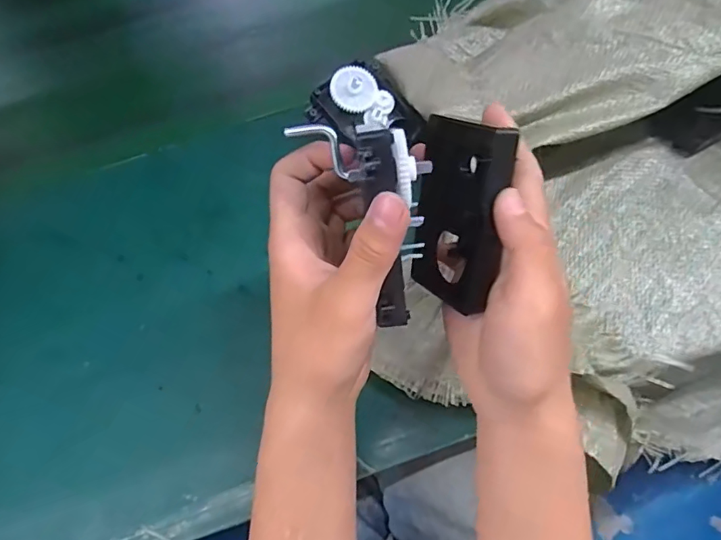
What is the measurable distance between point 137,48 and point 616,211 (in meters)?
0.513

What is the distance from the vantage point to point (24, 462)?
39.8cm

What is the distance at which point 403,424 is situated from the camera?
38.0 cm

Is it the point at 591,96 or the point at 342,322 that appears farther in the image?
the point at 591,96

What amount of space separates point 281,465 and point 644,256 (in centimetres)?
32.9

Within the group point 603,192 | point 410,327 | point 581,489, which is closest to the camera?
point 581,489

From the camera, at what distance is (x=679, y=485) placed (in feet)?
3.250

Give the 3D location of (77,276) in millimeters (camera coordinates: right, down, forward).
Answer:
(-239, 5, 444)

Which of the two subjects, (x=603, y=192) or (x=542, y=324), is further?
(x=603, y=192)

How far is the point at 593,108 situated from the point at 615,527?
0.880 meters

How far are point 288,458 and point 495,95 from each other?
0.319 meters

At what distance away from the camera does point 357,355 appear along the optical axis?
10.42 inches

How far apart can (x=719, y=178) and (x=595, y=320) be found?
0.192 metres

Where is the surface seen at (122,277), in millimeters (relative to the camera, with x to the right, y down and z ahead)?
(-202, 6, 445)

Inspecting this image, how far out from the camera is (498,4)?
0.527 meters

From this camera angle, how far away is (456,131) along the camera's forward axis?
300mm

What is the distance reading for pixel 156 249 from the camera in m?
0.460

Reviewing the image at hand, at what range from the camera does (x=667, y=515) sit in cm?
97.2

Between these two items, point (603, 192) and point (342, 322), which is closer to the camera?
point (342, 322)

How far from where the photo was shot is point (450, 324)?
316 millimetres

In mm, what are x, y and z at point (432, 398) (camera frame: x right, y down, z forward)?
(50, 89, 364)

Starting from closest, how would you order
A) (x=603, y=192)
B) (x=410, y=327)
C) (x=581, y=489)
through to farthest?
(x=581, y=489) < (x=410, y=327) < (x=603, y=192)

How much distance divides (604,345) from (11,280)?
48.1cm
